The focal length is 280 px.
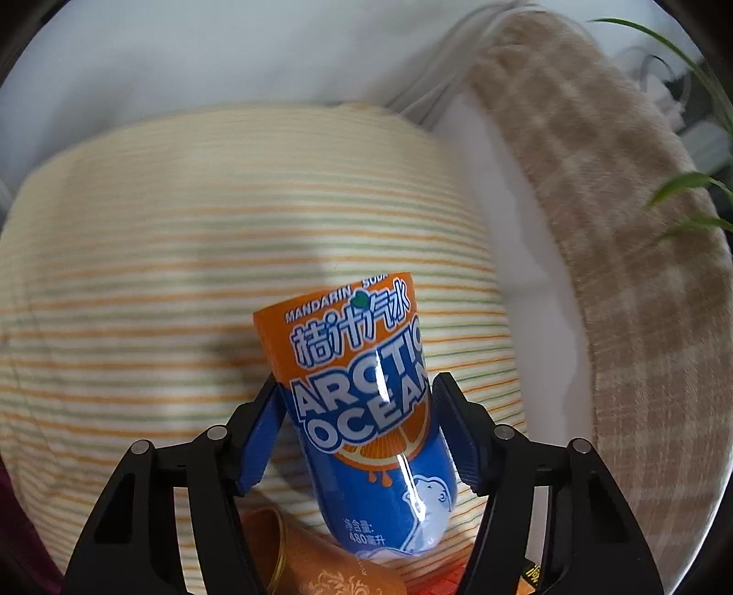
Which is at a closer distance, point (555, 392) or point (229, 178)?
point (229, 178)

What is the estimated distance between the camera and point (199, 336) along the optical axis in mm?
112

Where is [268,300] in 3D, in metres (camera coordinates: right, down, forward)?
(-0.043, -0.002, 0.127)

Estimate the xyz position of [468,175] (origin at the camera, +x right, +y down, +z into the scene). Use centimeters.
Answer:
(9.2, -11.1, 21.1)

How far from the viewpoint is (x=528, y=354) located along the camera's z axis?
0.182 metres

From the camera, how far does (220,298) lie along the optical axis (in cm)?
11.9

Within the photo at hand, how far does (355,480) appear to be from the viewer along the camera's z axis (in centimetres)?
7.8

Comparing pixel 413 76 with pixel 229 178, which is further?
pixel 413 76

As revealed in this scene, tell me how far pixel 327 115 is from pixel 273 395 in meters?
0.193

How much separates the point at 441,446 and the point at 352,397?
0.131 feet

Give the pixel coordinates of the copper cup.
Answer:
[321, 559]

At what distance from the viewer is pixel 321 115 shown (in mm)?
174

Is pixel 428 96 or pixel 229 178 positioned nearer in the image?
pixel 229 178

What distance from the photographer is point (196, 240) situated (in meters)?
0.122

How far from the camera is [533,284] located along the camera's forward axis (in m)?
0.186

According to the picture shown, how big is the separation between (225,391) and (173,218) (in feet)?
0.304

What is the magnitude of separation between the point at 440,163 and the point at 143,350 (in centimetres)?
23.5

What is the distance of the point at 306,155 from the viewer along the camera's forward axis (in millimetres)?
158
